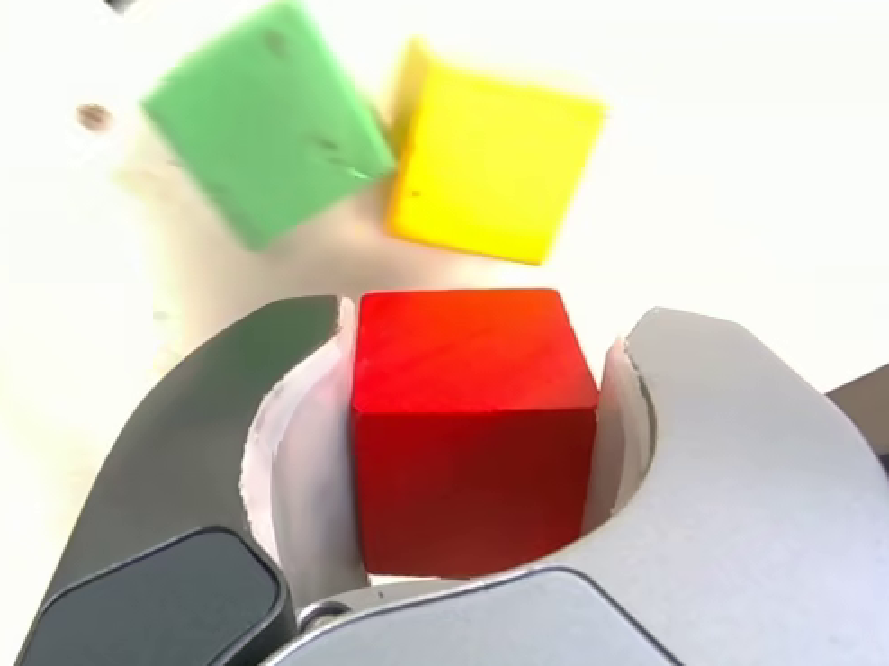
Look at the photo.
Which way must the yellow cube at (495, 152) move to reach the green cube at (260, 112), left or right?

left

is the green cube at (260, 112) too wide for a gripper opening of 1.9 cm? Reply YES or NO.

YES

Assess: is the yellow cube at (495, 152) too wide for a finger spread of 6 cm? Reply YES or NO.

NO

